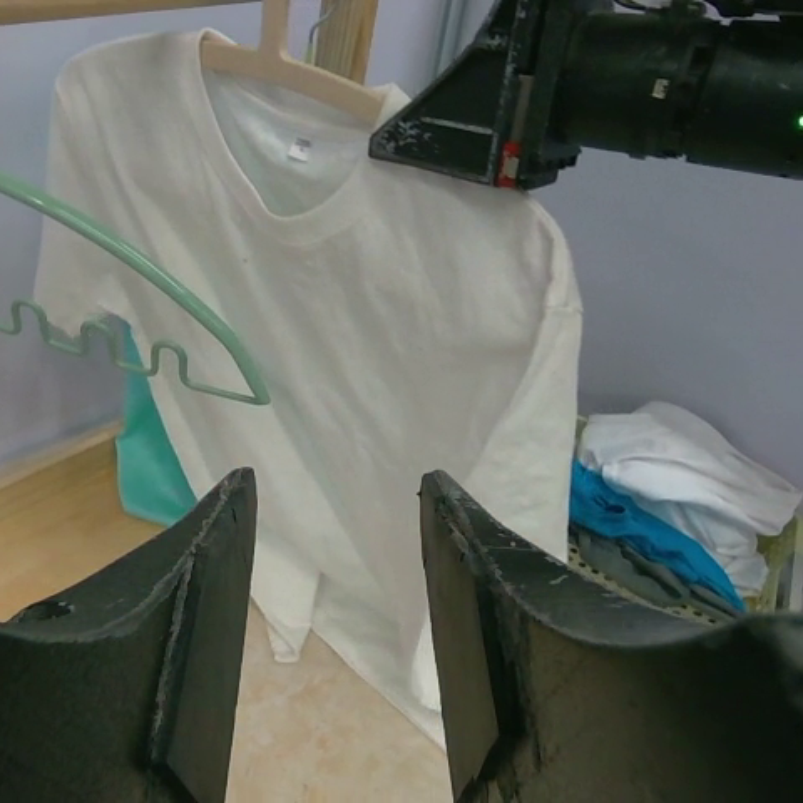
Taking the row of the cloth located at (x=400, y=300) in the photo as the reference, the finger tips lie below it.
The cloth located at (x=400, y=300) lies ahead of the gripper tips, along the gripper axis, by 21.9 cm.
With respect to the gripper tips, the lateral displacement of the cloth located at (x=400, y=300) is 3.5 cm right.
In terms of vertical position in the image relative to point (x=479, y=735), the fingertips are further up.
